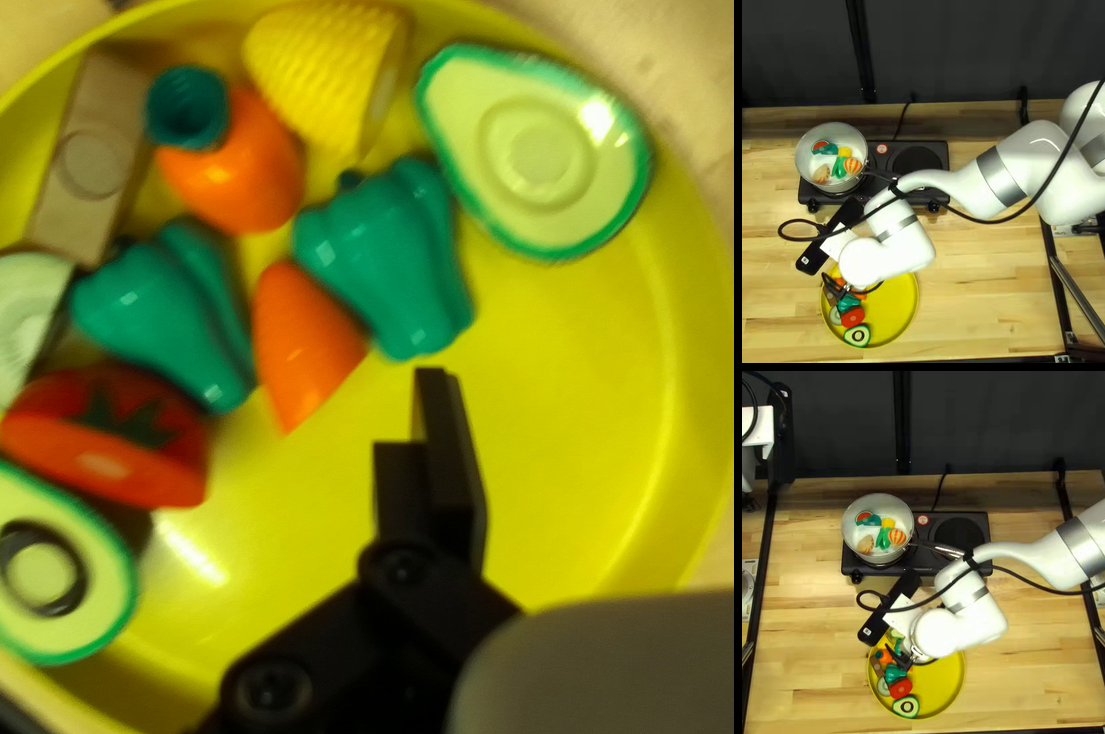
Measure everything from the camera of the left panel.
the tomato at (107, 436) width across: 5.2 cm.
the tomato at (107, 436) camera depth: 22.0 cm.
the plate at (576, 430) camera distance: 27.7 cm.
